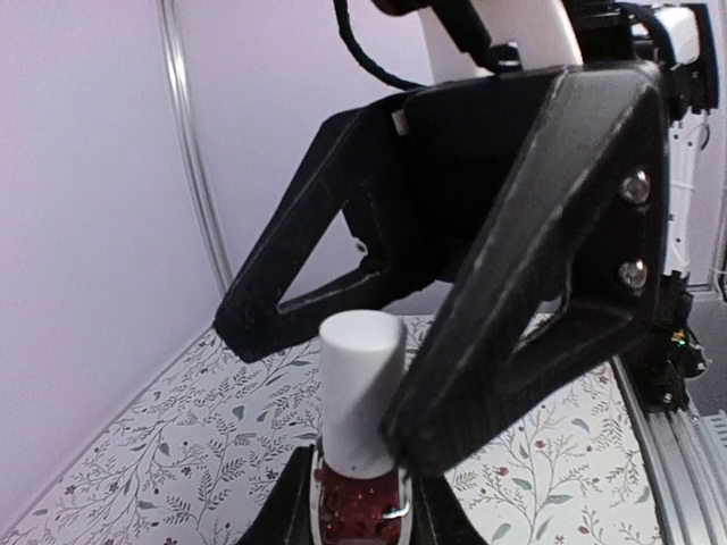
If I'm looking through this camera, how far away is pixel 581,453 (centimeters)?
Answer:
33.6 centimeters
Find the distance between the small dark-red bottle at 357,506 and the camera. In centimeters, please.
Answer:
6.5 centimeters
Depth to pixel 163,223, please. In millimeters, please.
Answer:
664 millimeters
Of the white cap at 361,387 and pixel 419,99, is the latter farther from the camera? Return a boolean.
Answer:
True
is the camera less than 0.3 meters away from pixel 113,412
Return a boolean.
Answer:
False
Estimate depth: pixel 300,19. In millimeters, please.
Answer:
575 millimeters
